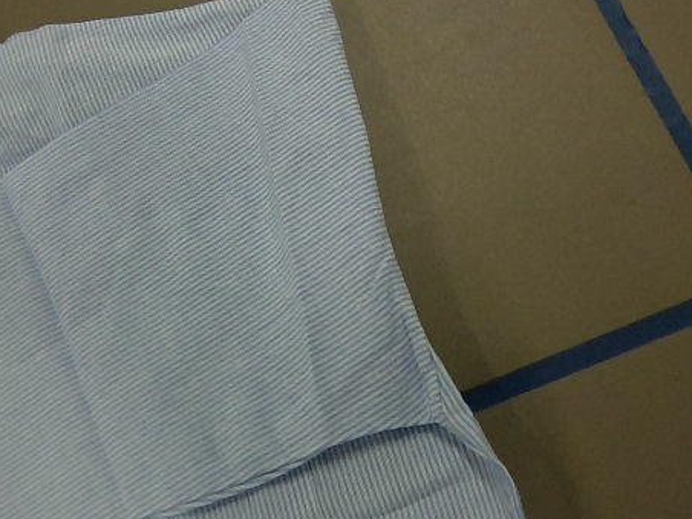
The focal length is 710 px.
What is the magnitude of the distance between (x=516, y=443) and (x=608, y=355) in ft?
0.17

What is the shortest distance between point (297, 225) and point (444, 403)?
101 millimetres

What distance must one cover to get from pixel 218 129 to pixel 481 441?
7.42 inches

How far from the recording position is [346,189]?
317mm

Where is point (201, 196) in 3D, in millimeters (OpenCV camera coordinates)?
(-69, -30, 336)

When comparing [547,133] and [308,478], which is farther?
[547,133]

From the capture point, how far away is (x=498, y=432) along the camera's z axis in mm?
297

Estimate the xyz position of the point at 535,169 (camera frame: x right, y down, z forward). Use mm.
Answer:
(85, -41, 320)

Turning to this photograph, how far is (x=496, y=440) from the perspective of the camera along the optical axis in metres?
0.30

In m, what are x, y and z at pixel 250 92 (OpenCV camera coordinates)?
(-0.047, -0.081, 0.343)

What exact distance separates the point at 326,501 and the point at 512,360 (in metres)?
0.10

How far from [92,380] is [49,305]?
4.4 centimetres

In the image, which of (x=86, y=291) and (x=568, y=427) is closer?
(x=568, y=427)

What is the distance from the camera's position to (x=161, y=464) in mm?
310

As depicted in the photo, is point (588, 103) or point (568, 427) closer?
point (568, 427)

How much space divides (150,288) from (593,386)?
20.1 centimetres

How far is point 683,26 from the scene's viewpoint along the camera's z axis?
12.77 inches

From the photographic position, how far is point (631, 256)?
1.002 feet

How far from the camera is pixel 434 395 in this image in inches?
11.54

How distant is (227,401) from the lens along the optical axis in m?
0.31

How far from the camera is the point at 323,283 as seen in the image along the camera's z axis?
0.31 meters
